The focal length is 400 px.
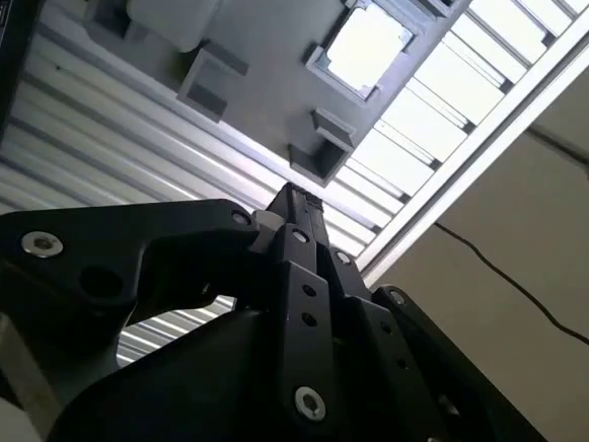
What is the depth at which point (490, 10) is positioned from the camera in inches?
11.40

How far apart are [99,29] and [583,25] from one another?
338 mm

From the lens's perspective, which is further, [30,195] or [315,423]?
[30,195]

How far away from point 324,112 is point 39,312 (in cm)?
27.6

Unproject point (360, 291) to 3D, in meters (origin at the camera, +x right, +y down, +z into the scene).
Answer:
(0.018, 0.019, 0.111)

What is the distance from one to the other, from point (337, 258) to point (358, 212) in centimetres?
25.7

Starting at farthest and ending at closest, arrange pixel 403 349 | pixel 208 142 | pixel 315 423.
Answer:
pixel 208 142
pixel 403 349
pixel 315 423

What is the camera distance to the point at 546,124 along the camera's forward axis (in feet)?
1.941

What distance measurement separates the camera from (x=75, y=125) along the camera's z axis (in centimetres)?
31.8

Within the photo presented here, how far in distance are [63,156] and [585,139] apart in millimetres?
666

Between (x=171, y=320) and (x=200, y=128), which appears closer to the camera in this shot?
(x=200, y=128)

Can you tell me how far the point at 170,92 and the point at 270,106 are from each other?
7.8 centimetres

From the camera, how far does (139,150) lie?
33.2 centimetres

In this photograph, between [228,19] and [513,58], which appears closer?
[228,19]

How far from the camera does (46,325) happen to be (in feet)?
0.215

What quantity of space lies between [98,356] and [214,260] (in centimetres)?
4.0

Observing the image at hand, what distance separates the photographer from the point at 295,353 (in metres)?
0.072

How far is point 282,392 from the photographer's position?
0.063m

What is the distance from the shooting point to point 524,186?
0.737 m

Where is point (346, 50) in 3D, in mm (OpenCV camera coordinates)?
(36, -119, 279)

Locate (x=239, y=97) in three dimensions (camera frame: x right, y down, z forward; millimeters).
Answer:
(-42, -95, 307)

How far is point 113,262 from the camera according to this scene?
0.073 m

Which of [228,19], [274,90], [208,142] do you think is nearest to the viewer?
[228,19]
